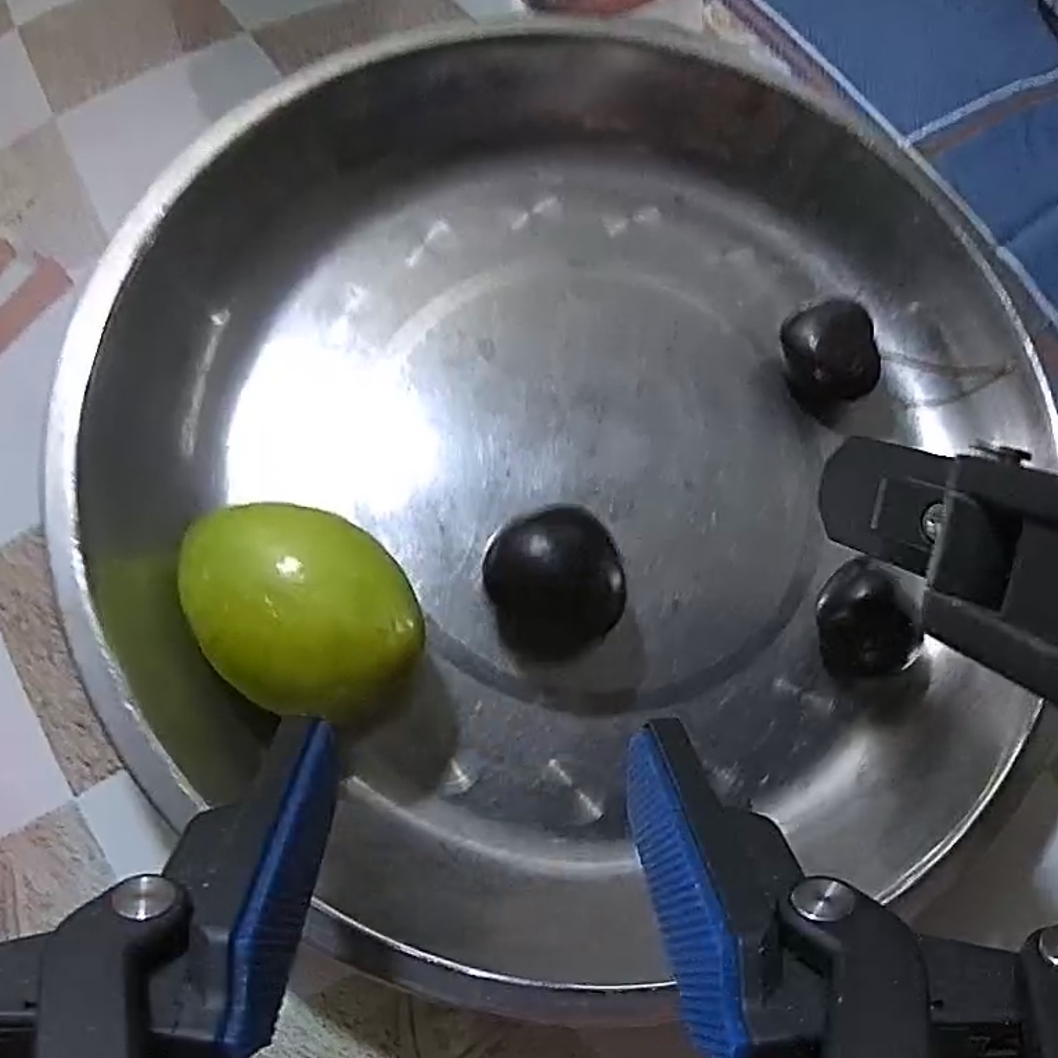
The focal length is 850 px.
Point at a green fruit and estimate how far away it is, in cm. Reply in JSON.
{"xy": [301, 610], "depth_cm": 14.7}
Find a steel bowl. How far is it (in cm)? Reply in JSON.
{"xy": [454, 284], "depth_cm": 21.0}
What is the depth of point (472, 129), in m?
0.213
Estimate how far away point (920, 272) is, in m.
0.200
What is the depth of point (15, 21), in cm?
23.7
